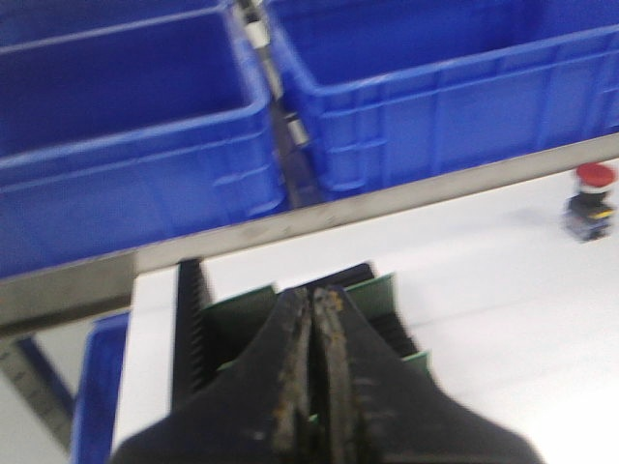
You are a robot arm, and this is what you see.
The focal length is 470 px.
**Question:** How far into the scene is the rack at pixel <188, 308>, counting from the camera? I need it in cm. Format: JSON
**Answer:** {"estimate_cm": 36.8}

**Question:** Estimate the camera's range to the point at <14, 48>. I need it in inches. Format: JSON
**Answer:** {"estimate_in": 26.3}

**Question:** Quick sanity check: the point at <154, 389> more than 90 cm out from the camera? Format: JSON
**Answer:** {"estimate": false}

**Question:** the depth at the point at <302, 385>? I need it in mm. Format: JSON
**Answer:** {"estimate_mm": 92}

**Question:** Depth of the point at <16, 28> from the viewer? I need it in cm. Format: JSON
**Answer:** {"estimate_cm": 94.7}

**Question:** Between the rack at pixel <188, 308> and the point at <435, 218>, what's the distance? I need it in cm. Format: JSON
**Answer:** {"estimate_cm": 32.5}

